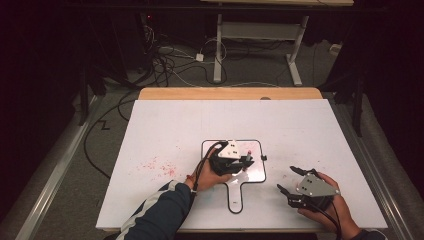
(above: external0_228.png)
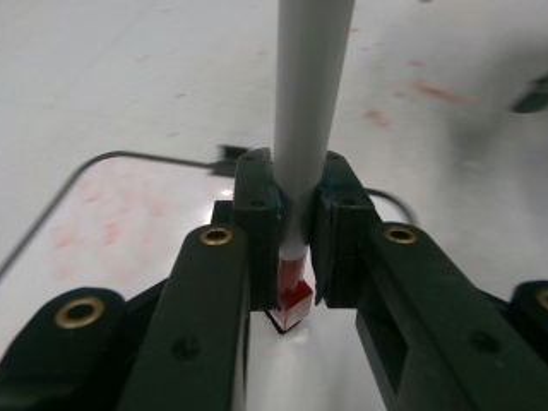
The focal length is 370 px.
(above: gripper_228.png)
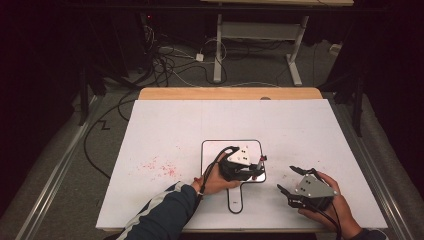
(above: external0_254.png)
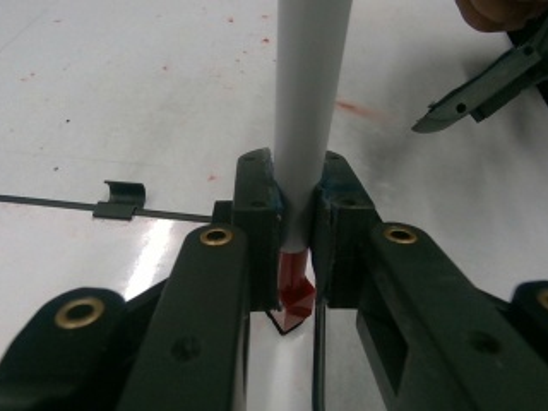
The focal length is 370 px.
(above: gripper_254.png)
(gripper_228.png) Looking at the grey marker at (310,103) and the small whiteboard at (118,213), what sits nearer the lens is the grey marker.
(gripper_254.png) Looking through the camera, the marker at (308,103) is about 0.074 metres away.
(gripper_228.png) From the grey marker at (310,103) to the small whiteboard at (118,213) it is 0.122 metres.
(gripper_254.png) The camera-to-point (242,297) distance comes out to 0.060 metres.
